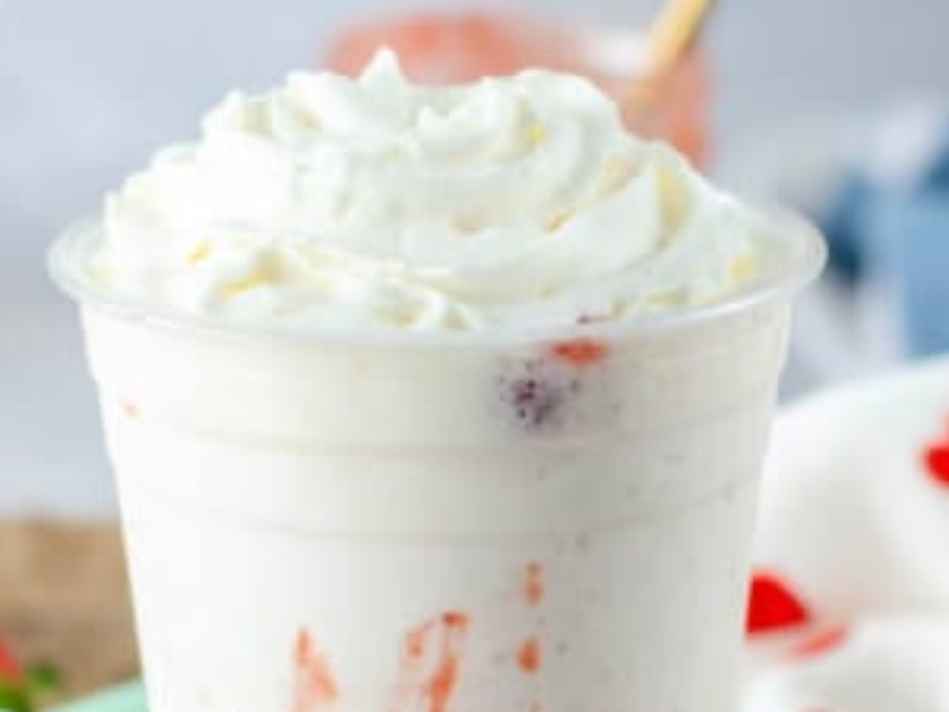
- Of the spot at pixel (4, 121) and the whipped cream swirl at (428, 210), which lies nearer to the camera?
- The whipped cream swirl at (428, 210)
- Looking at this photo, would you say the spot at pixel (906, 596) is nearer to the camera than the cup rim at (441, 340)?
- No
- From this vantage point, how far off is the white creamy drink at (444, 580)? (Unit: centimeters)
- 49.2 centimeters
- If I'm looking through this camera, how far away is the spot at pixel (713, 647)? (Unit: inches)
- 20.3 inches
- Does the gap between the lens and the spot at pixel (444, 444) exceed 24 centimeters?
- Yes
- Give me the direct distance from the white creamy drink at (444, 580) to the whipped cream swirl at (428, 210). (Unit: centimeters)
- 4.4 centimeters
